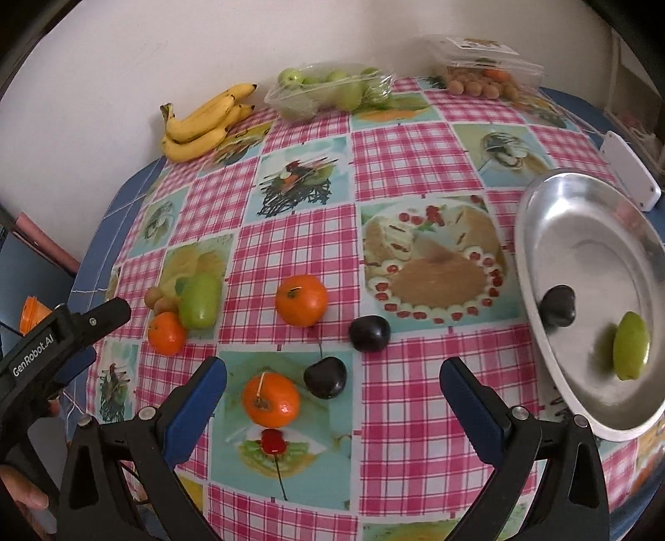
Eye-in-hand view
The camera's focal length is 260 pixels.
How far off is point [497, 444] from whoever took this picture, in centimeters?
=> approx. 5.4 centimeters
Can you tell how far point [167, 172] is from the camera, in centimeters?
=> approx. 41.0 centimeters
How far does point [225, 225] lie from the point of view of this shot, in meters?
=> approx. 0.260 meters
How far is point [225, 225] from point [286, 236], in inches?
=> approx. 3.4 inches
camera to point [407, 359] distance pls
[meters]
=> approx. 0.154 meters
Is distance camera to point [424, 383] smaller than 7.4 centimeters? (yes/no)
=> no
